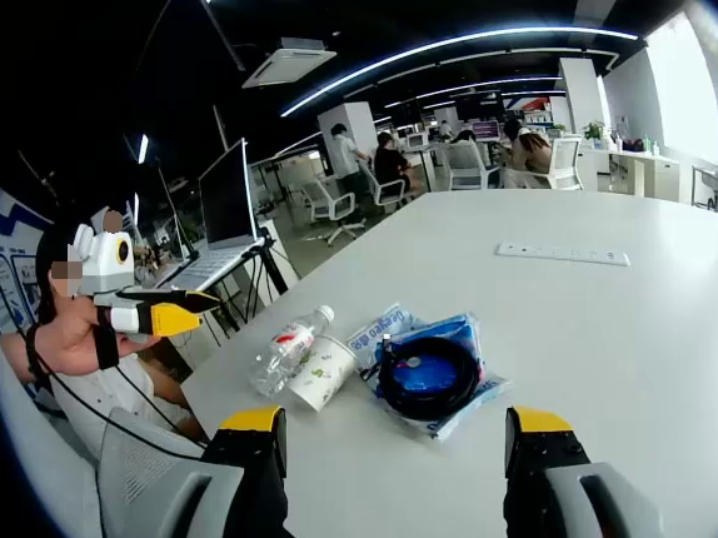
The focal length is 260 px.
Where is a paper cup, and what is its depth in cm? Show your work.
Position in the image: (324, 372)
Opposite edges: (306, 361), (342, 385)
Size in pixels = sqrt((342 - 306)^2 + (385 - 361)^2) = 43 px
True size: about 5.0 cm
Distance from the camera = focal length * true size / size in pixels = 260 * 5.0 / 43 = 30.2 cm
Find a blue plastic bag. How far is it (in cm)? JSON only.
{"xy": [459, 332], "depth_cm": 30.0}
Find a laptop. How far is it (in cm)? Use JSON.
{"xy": [225, 200], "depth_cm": 54.4}
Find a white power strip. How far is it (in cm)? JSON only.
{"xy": [562, 254], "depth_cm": 44.0}
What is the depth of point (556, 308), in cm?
33.2
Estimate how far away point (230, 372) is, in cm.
39.7
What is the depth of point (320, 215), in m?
3.132
